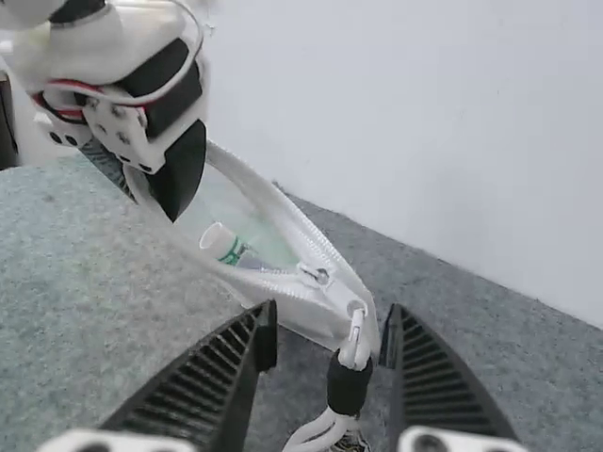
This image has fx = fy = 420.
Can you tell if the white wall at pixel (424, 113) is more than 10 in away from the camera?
Yes
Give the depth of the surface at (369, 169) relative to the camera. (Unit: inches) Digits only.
20.5
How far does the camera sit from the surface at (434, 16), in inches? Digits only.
16.2
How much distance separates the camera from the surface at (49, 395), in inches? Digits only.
11.2
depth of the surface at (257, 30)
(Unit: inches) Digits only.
21.2
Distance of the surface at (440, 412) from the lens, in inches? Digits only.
3.3
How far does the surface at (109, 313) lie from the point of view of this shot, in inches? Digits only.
14.0
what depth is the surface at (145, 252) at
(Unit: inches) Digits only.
17.1
